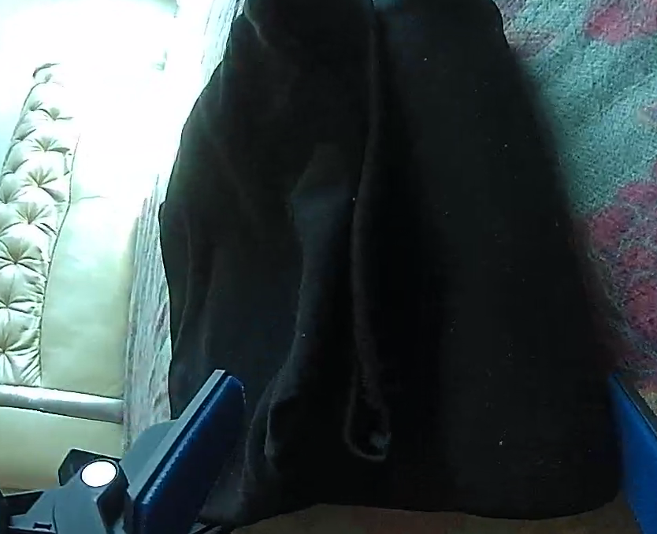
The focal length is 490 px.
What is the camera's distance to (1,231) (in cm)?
133.3

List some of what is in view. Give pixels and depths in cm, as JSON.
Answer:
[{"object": "soft black pants", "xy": [400, 238], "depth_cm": 12.9}]

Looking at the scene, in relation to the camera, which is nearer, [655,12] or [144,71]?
[655,12]

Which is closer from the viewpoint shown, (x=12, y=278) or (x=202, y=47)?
(x=202, y=47)

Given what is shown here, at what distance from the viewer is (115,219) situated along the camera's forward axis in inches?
56.37

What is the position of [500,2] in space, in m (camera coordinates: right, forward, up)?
(0.058, 0.146, 0.095)

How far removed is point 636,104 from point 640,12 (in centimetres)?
2.8

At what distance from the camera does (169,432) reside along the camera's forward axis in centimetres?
9.6

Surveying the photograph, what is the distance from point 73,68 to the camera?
1635 mm

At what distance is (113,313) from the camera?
4.324 feet

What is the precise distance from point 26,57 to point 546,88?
7.887 ft

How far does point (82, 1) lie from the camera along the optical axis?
6.539 feet

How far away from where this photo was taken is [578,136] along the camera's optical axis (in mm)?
113

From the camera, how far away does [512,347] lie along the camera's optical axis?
102mm

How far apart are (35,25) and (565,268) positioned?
2600 millimetres

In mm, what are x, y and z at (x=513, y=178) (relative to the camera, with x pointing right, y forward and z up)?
(45, 111, 22)

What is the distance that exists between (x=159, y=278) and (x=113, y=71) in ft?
3.85

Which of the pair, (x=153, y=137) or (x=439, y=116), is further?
(x=153, y=137)
